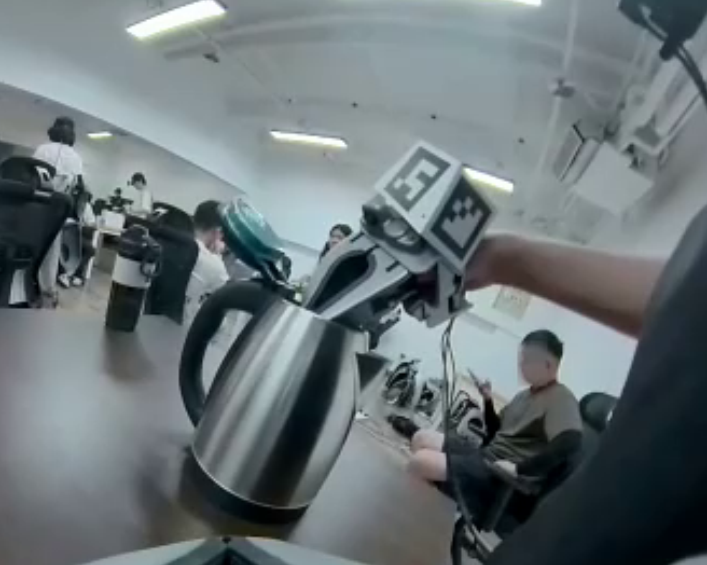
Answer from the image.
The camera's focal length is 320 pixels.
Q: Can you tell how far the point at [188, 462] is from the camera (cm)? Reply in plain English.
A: I'd say 27.7 cm.
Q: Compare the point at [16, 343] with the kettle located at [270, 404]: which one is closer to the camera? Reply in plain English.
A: The kettle located at [270, 404] is nearer.
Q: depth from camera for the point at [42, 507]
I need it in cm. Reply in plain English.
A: It's roughly 12.5 cm from the lens.
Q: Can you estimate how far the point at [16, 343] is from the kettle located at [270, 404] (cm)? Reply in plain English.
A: Approximately 42.3 cm.
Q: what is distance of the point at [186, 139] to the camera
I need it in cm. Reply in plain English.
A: Maybe 453.1 cm.
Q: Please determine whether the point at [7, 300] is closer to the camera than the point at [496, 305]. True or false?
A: true
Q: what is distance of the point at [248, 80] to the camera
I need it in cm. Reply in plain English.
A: 430.1 cm from the camera.
